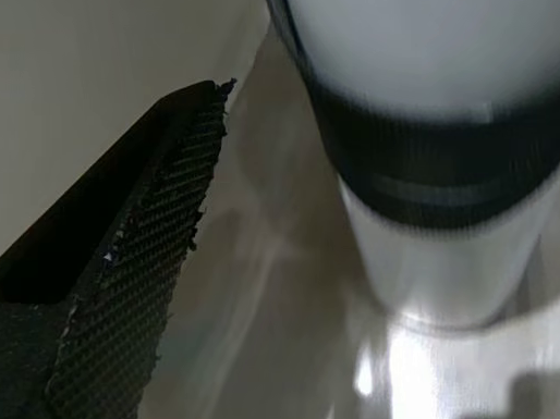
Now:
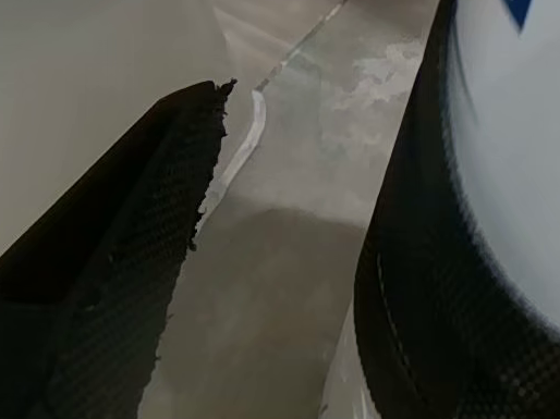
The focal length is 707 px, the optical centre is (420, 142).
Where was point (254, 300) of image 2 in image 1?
[303, 117]
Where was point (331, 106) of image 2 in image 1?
out of view
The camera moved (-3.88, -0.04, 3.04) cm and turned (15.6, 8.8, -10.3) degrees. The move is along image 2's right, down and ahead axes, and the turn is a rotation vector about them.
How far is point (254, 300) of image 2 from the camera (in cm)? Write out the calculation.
Match in image 1: (303, 117)
Lens distortion: small
With the camera's turn undone = (303, 117) rotated by (-15.6, -8.8, 10.3) degrees = (172, 282)
Disparity in x = 172 − 254 = -82 px
Pixels from centre = 172 − 420 = -248 px
Depth = (focal length × move right − pixels from centre × move ahead) ÷ disparity = (707 × (-3.88) − (-248) × 3.04) ÷ (-82) = (-2743.16 − (-753.92)) ÷ (-82) = -1989.24 ÷ (-82) = 24.3 cm
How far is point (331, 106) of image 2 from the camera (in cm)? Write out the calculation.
Match in image 1: out of view, so can't triangulate
Depth ≈ 31.3 cm
